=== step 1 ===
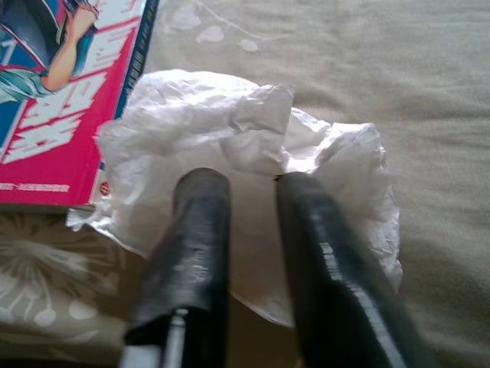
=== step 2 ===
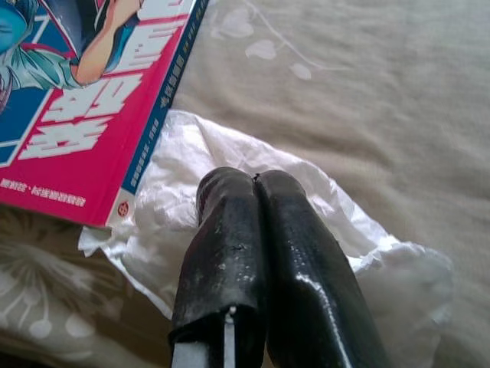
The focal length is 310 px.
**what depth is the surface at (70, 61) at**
5.8in

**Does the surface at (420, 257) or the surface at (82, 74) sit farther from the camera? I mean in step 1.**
the surface at (82, 74)

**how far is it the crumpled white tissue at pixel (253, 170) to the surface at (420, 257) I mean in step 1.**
3.0in

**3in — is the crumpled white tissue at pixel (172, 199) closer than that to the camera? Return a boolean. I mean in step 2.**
false

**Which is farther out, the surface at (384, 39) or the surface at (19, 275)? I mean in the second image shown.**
the surface at (384, 39)

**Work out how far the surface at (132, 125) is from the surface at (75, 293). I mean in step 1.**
3.3in

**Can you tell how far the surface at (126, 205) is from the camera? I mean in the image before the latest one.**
5.0in

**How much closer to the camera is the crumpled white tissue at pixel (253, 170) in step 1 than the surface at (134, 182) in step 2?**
1.0in

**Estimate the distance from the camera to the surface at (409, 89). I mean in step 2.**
5.9in

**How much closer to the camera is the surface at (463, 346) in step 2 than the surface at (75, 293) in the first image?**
1.2in

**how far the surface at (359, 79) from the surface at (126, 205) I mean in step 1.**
5.0in

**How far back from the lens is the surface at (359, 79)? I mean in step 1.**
6.1in

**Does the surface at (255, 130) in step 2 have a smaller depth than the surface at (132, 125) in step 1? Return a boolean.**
false

